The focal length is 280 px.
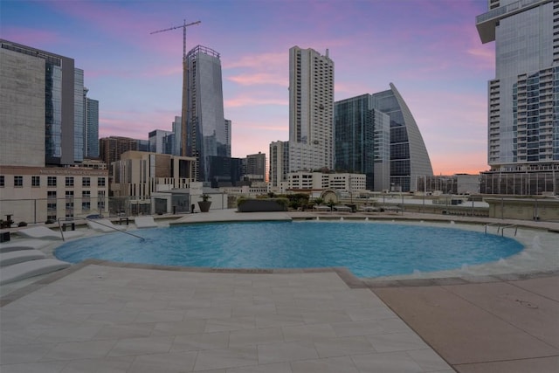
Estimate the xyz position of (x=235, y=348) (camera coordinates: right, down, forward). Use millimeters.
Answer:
(-528, 1943, 3369)

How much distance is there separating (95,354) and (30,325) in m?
1.53

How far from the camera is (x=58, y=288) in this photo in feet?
18.1

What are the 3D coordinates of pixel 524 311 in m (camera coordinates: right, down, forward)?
(3.80, 1.94, 4.37)

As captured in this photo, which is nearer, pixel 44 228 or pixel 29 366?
pixel 29 366

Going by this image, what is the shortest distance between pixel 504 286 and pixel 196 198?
72.7 feet

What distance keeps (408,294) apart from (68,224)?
16.0 m

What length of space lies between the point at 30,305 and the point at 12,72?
319ft

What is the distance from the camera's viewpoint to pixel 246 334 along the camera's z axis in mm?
3719

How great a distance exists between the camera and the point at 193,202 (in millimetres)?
23797

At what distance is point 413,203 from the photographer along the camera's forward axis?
95.8 ft

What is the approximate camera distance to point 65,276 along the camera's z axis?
20.5 feet

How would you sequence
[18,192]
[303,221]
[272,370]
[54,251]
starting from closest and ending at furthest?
[272,370], [54,251], [303,221], [18,192]

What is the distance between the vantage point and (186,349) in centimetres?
337

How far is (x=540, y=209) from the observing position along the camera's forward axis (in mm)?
16828

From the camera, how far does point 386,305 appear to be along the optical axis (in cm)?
461

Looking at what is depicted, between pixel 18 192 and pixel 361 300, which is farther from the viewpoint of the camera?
pixel 18 192

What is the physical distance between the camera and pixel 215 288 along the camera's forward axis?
217 inches

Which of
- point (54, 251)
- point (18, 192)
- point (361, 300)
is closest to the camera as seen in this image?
point (361, 300)

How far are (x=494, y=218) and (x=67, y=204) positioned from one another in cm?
2725

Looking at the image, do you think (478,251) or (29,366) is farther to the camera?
(478,251)

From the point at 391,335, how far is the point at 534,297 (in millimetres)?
3304

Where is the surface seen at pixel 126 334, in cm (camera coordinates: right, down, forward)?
(-204, 196, 374)
